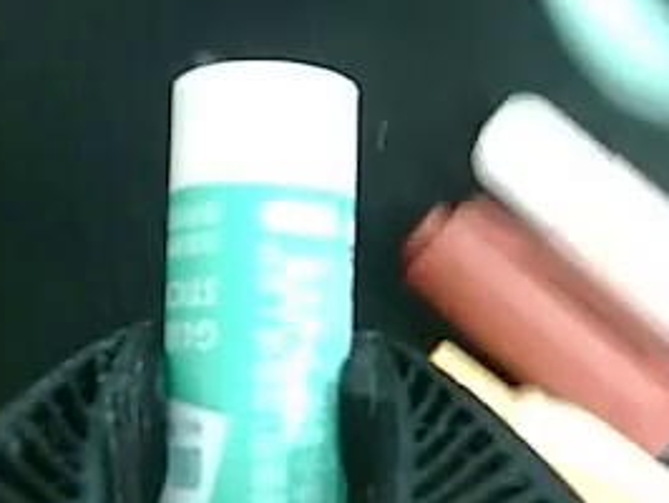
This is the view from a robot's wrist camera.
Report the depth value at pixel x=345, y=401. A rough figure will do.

Its depth is about 13 centimetres.

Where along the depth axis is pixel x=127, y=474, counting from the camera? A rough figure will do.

About 12 centimetres from the camera.

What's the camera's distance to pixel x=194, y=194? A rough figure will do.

About 13 centimetres.

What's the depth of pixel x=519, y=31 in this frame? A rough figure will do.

Depth: 18 centimetres.

